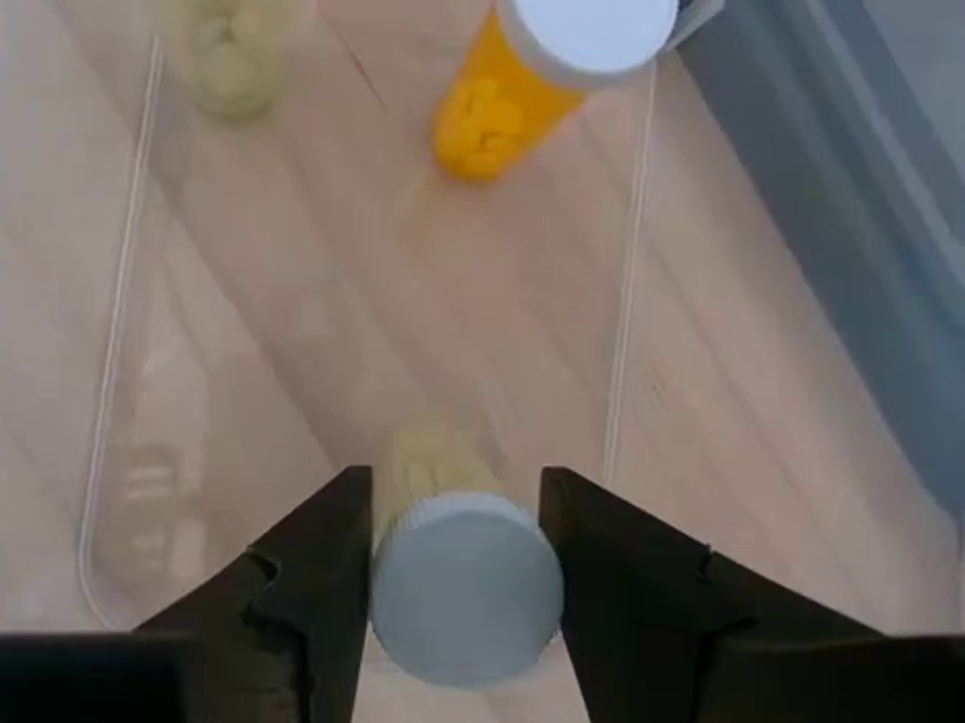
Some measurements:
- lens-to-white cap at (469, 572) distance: 87 mm
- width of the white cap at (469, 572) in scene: 25 mm
